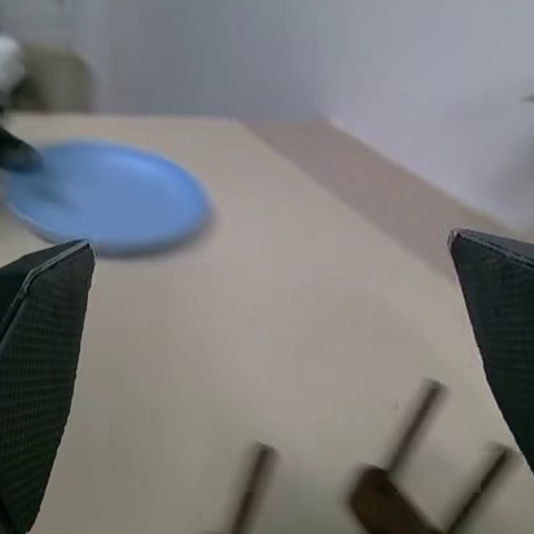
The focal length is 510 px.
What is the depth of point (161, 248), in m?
0.46
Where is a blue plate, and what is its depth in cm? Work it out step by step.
Pixel: (66, 206)
Endpoints: (4, 172), (205, 223)
Apparent size = sqrt((205 - 4)^2 + (223 - 172)^2) = 207 px
Actual size ≈ 19.6 cm
Distance from the camera = focal length * actual size / apparent size = 510 * 19.6 / 207 = 48.3 cm
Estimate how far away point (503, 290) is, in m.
0.08
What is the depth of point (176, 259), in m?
0.45
